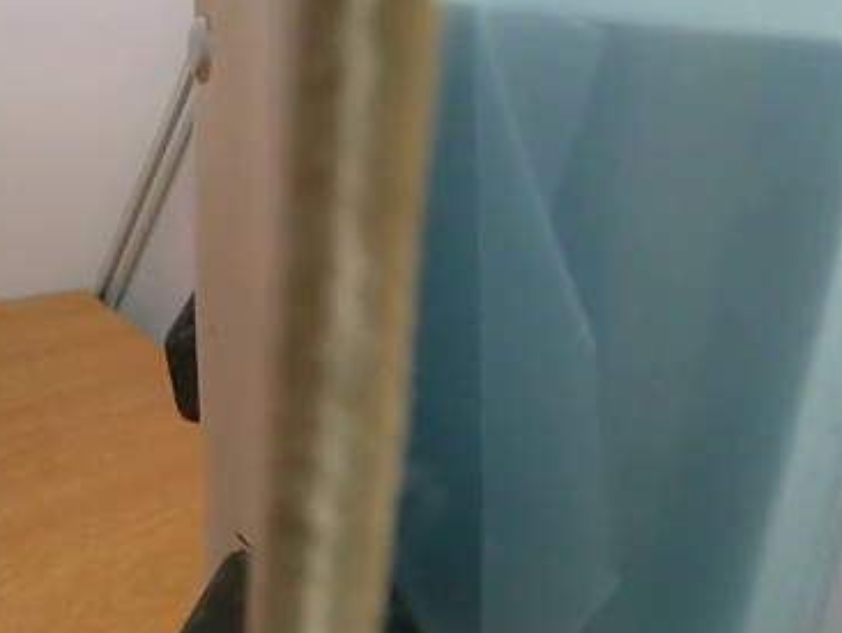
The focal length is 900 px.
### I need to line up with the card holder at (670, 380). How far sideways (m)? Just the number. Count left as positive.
-0.038

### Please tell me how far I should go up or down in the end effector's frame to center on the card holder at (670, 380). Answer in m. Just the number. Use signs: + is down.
-0.022

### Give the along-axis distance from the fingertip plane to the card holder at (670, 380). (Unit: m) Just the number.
0.008

